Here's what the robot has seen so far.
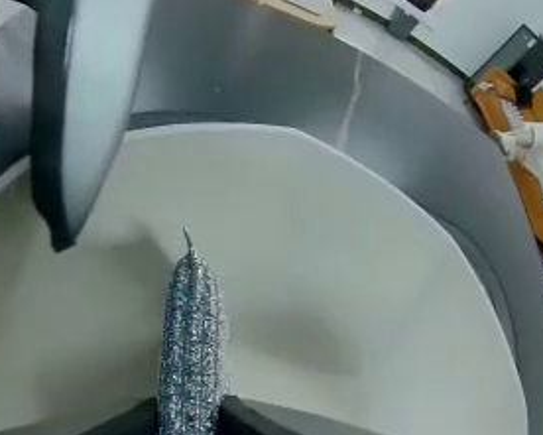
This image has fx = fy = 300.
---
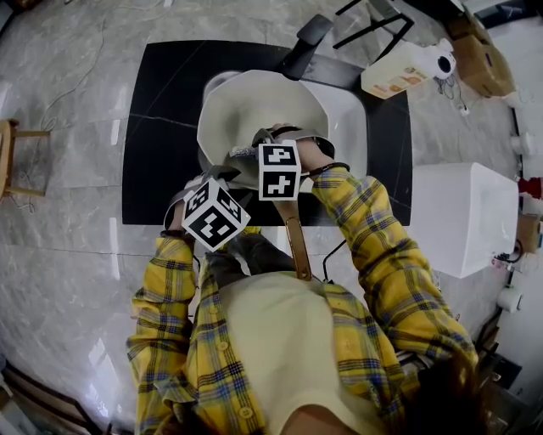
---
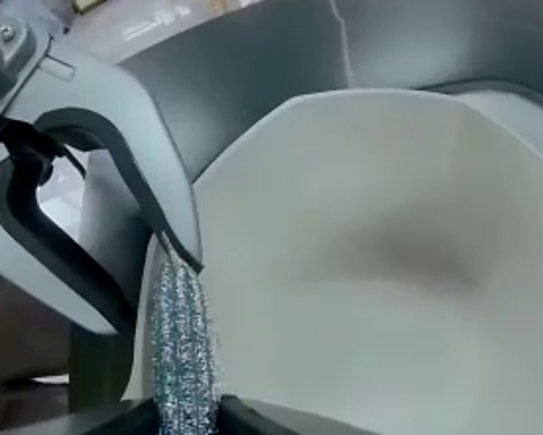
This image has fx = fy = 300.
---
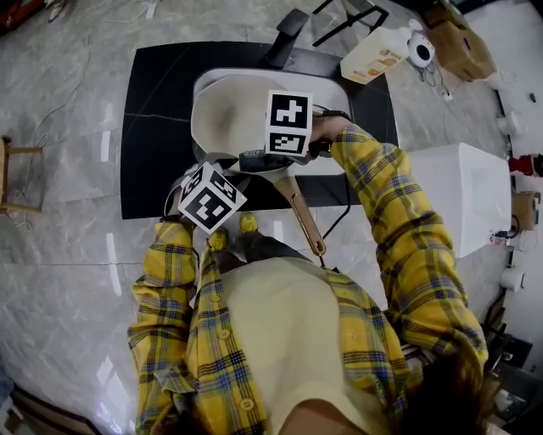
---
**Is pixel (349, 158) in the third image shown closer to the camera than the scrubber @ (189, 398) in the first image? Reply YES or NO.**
NO

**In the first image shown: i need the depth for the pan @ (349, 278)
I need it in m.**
0.187 m

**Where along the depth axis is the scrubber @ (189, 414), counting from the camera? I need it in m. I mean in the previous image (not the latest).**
0.087 m

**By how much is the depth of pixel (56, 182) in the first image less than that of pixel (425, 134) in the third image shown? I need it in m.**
0.139 m

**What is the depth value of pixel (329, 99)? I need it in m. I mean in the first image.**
0.204 m

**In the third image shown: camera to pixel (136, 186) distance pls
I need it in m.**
0.111 m

